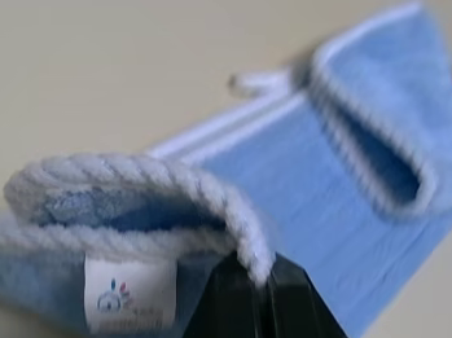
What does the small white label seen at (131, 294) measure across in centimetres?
2.2 cm
